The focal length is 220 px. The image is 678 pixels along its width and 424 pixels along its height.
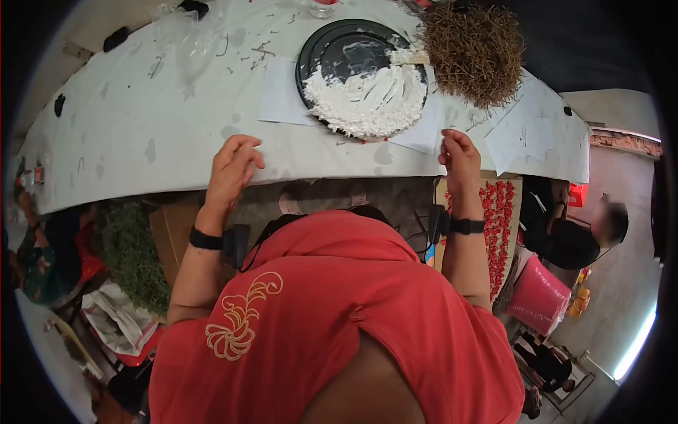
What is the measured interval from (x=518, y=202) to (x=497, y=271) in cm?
39.2

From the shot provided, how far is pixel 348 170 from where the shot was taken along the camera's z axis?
451 mm

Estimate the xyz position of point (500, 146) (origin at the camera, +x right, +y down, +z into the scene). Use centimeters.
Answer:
(52.6, -20.5, 52.9)

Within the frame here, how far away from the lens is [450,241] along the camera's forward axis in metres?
0.35

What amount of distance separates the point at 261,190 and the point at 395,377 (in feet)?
3.81

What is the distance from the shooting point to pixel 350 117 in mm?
377

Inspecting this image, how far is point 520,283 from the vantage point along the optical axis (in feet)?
5.41

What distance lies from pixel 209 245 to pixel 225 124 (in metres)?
0.25

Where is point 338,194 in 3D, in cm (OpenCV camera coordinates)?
(1.0, -8.7, 118.8)

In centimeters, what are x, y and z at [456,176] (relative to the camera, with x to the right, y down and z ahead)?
(20.4, -5.8, 32.8)

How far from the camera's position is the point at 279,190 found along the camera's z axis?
1.20 meters

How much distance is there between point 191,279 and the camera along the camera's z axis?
25.4 cm

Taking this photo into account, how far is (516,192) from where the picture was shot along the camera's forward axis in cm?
81.7

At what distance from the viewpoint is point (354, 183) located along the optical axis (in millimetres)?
1183

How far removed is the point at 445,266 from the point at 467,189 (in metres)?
0.14

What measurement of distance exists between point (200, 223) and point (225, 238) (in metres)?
0.04

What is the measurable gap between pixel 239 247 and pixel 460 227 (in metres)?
0.36

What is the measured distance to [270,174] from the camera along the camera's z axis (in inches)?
16.65

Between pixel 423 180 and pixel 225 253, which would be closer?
pixel 225 253
